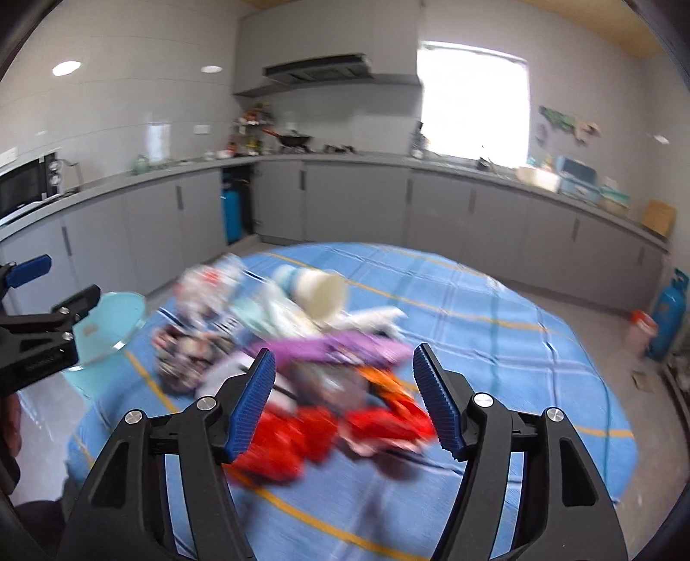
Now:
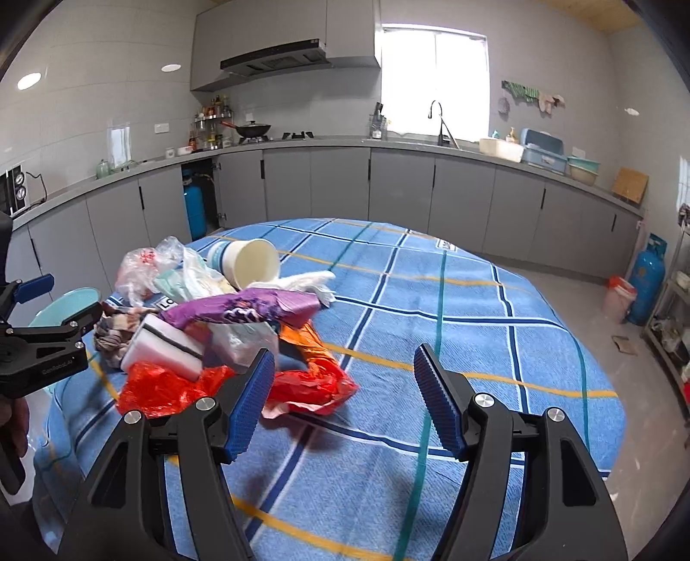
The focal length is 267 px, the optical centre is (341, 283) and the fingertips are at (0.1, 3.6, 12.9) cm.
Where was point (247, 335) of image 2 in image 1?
[337, 375]
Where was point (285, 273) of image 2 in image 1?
[353, 306]
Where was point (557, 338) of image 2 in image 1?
[590, 383]
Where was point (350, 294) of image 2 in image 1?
[415, 331]
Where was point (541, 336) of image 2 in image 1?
[578, 381]
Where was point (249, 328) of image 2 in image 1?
[341, 369]
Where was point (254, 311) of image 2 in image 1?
[354, 357]
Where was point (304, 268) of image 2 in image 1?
[368, 300]
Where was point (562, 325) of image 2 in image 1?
[594, 371]
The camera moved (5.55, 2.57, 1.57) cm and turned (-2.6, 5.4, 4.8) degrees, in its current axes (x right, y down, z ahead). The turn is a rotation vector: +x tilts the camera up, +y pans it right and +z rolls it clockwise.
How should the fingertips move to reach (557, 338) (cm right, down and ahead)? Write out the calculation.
Match in image 1: (590, 383)
Lens distortion: too large to triangulate
Depth by eye ~ 20.3 cm
Right of the camera ~ 22.3 cm
Down from the camera ~ 5.7 cm
From the fingertips = (right, down, depth) - fingertips = (22.3, 5.7, 20.3) - (0.1, 3.6, 12.9) = (22.2, 2.1, 7.4) cm
Between the fingers? no
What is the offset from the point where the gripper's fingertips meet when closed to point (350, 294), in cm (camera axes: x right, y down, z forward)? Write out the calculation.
Match in image 1: (415, 331)
Lens distortion: too large to triangulate
Depth by eye ~ 32.2 cm
Right of the camera = (x - centre x) * depth / focal length = (350 - 341) * 32.2 / 267 = 1.1 cm
Down from the camera = (y - centre y) * depth / focal length = (294 - 283) * 32.2 / 267 = 1.3 cm
From the fingertips = (right, down, depth) - fingertips = (1.1, 1.3, 32.2) - (0.1, 3.6, 12.9) = (1.0, -2.3, 19.3) cm
Between the fingers? no
